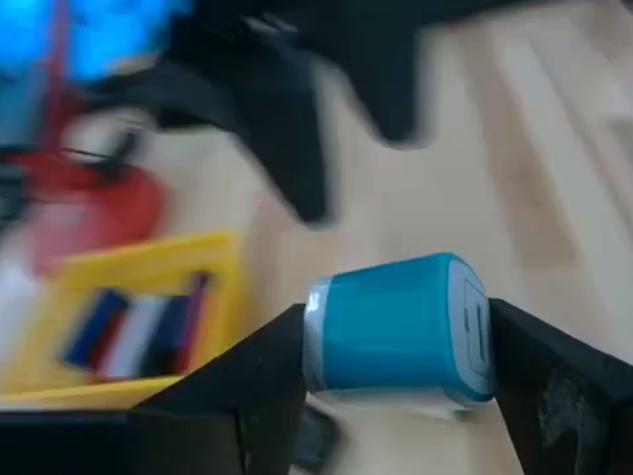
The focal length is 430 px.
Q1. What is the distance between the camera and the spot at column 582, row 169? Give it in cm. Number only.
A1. 31.1

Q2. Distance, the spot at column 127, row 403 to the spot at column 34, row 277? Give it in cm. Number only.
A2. 25.3

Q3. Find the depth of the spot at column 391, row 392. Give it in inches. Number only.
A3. 3.2

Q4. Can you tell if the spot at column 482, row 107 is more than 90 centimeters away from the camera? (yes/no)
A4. no

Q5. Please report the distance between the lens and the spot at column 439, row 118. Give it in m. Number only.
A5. 0.403

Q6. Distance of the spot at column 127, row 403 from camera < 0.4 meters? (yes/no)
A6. yes

